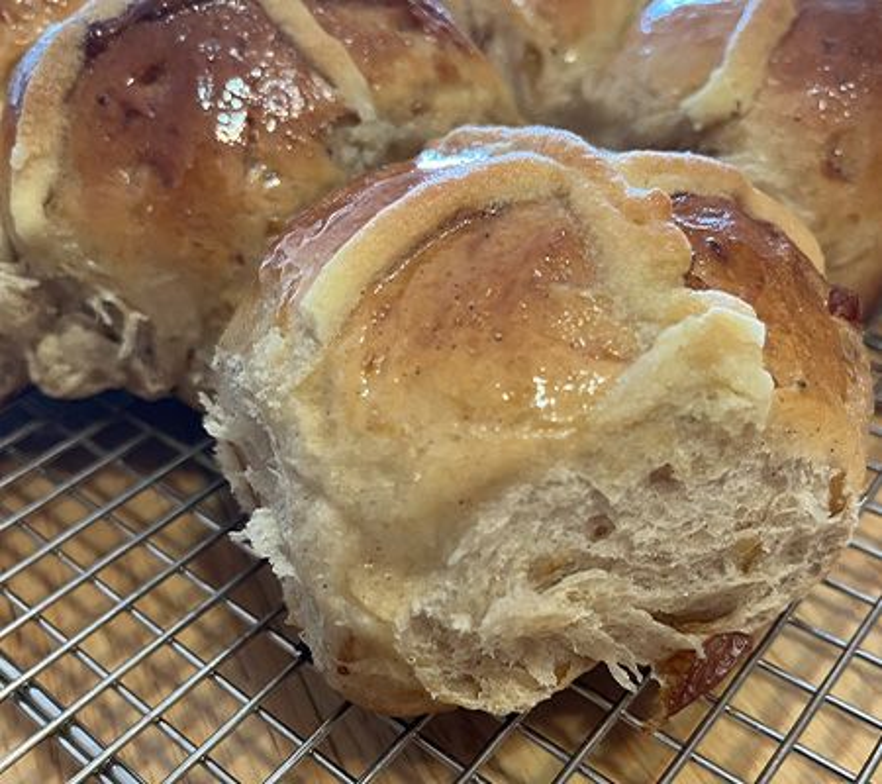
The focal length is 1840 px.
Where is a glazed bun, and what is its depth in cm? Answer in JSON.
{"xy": [539, 422], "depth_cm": 21.8}
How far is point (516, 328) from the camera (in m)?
0.222
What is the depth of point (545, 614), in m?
0.221
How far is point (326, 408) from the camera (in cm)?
22.4
